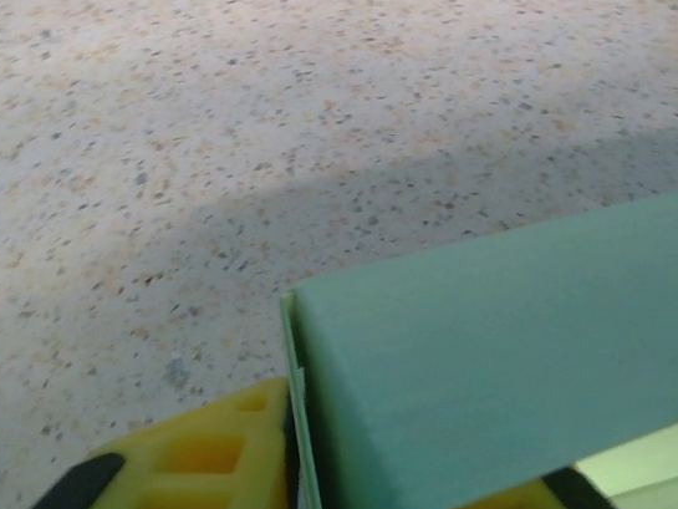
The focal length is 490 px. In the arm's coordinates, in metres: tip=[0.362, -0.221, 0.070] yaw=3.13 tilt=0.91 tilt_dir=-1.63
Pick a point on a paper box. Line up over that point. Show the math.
Paper box: at (459, 371)
Going straight down, the gripper lands at: (314, 423)
Error right in the image ≈ 0.015 m
Error up in the image ≈ 0.001 m
Image right, in the arm's axes = (cos(yaw), sin(yaw)) = (cos(3.13), sin(3.13)) = (-1.000, 0.012)
Image up, in the arm's axes = (-sin(yaw), cos(yaw)) = (-0.012, -1.000)
Move = error right × image right + error up × image up = 0.015 × (-1.000, 0.012) + 0.001 × (-0.012, -1.000) = (-0.015, -0.001) m
Target = tip + move = (0.362, -0.221) + (-0.015, -0.001) = (0.347, -0.222) m
Length of the move = √((-0.015)² + (-0.001)²) = 0.015 m
Lined up before the move (within 0.02 m)? 0.015 < 0.02, so yes
